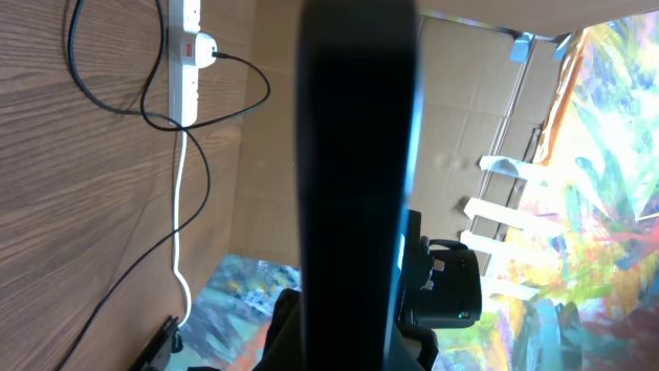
### Where along the depth axis is point (580, 331), counting from the camera in centimeters? Roughly is fine.
117 cm

### Where along the depth axis is point (610, 357), counting from the camera in centimeters? Roughly is fine.
119 cm

### Where along the depth axis is point (486, 139), counting from the camera in centimeters? Roughly is fine.
99 cm

### Where along the depth axis is point (447, 89), counting from the camera in centimeters? Roughly is fine.
95 cm

